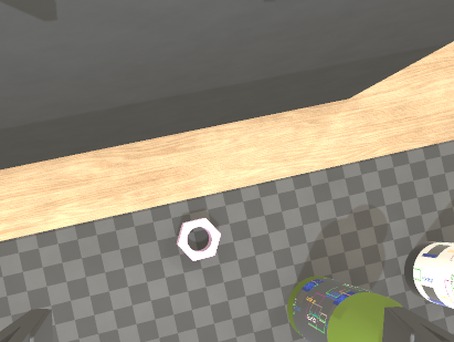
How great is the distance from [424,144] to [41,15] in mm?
1136

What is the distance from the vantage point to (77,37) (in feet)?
1.48

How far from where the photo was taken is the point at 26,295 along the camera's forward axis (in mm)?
394

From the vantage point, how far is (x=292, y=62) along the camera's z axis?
0.75 m

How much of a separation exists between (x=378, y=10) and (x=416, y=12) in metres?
0.08

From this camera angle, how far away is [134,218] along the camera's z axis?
415 millimetres

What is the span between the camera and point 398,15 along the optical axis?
24.74 inches

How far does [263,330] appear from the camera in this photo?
42.6 cm

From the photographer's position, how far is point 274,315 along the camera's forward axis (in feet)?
1.41

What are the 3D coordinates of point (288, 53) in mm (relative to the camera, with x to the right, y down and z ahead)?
(83, -160, 688)

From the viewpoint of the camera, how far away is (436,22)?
0.71 meters

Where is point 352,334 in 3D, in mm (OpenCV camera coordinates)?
(80, 105, 316)

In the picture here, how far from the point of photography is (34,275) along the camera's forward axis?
0.40 meters

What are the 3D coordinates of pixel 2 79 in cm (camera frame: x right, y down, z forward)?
(-23.6, -9.6, 51.3)
